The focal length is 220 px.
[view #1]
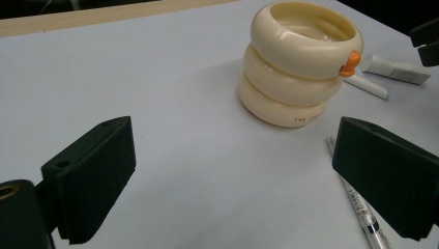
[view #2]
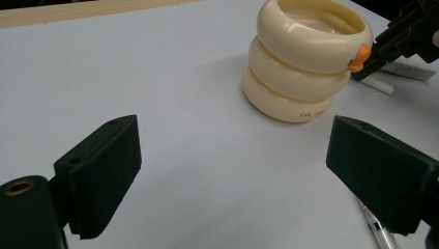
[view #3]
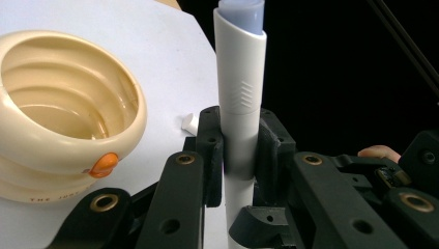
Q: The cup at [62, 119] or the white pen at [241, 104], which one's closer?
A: the white pen
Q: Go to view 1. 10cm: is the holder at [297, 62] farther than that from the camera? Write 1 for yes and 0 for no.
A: 1
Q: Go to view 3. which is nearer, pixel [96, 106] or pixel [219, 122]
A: pixel [219, 122]
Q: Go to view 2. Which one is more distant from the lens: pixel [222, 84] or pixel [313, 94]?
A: pixel [222, 84]
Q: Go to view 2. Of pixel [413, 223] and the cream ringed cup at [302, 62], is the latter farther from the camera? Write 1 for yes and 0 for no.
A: 1
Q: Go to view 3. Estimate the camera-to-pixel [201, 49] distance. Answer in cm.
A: approx. 48.5cm
